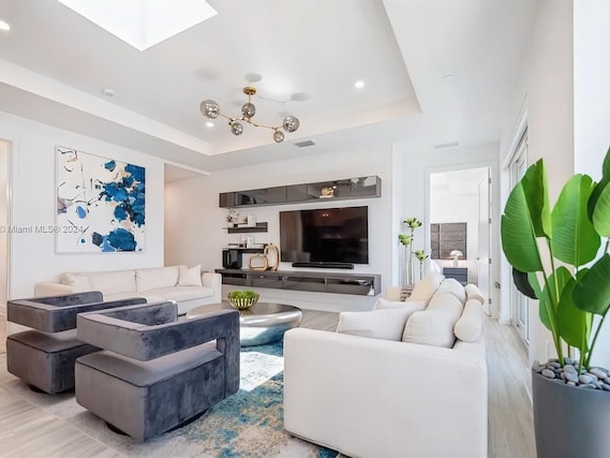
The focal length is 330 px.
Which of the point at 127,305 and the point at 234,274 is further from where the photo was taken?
the point at 234,274

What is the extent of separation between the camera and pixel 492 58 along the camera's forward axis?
9.62ft

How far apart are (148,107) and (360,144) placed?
3.12m

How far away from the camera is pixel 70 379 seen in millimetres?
2352

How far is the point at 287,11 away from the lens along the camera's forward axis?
2570 mm

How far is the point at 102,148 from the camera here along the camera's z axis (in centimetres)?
487

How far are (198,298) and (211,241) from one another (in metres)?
2.05

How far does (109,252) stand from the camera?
4918 mm

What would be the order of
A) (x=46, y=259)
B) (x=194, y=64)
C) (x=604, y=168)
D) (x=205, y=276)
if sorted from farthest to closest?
(x=205, y=276) → (x=46, y=259) → (x=194, y=64) → (x=604, y=168)

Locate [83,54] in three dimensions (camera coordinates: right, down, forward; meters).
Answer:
(-2.12, -1.67, 3.05)

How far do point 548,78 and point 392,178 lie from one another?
10.4 feet

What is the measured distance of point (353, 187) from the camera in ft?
17.3

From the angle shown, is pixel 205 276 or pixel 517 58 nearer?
pixel 517 58

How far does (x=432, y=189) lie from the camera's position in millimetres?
8335

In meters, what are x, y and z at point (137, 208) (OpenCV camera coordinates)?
(-2.78, -0.34, 5.34)

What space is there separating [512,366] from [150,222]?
538cm

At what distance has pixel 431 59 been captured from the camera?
2906 mm

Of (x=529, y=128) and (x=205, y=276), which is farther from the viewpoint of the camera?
(x=205, y=276)

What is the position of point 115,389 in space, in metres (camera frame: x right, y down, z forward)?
(-1.09, 0.92, 1.84)

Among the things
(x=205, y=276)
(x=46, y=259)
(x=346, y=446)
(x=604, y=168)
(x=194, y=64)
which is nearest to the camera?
(x=604, y=168)

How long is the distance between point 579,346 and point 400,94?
3.43 metres

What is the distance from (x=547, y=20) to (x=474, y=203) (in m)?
7.23

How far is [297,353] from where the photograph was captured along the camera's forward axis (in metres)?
1.87
